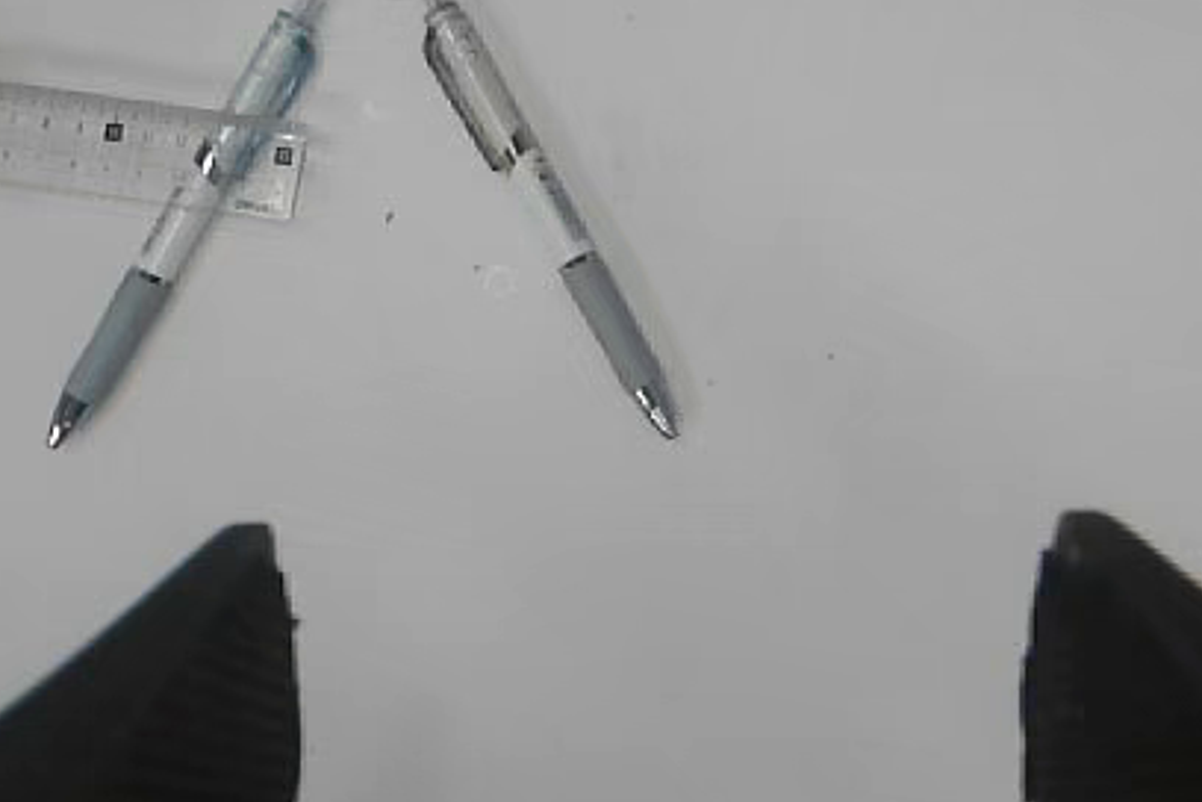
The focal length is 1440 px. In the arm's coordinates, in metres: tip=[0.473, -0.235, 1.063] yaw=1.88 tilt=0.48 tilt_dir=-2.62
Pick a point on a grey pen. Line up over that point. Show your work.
Grey pen: pixel (466, 69)
Spot straight below the gripper: (742, 387)
Error right in the picture ≈ -0.077 m
Error up in the picture ≈ 0.090 m
Picture right, in the arm's axes = (cos(yaw), sin(yaw)) = (cos(1.88), sin(1.88)) = (-0.304, 0.953)
Picture up, in the arm's axes = (-sin(yaw), cos(yaw)) = (-0.953, -0.304)
Move = error right × picture right + error up × picture up = -0.077 × (-0.304, 0.953) + 0.090 × (-0.953, -0.304) = (-0.062, -0.101) m
Target = tip + move = (0.473, -0.235) + (-0.062, -0.101) = (0.411, -0.336) m
Length of the move = √((-0.062)² + (-0.101)²) = 0.119 m
Lined up already (within 0.02 m)? 0.119 ≥ 0.02, so no
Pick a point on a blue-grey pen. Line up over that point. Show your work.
Blue-grey pen: pixel (284, 60)
Spot straight below the gripper: (742, 387)
Error right in the picture ≈ -0.131 m
Error up in the picture ≈ 0.093 m
Picture right, in the arm's axes = (cos(yaw), sin(yaw)) = (cos(1.88), sin(1.88)) = (-0.304, 0.953)
Picture up, in the arm's axes = (-sin(yaw), cos(yaw)) = (-0.953, -0.304)
Move = error right × picture right + error up × picture up = -0.131 × (-0.304, 0.953) + 0.093 × (-0.953, -0.304) = (-0.049, -0.153) m
Target = tip + move = (0.473, -0.235) + (-0.049, -0.153) = (0.424, -0.388) m
Length of the move = √((-0.049)² + (-0.153)²) = 0.161 m
Lined up already (within 0.02 m)? 0.161 ≥ 0.02, so no
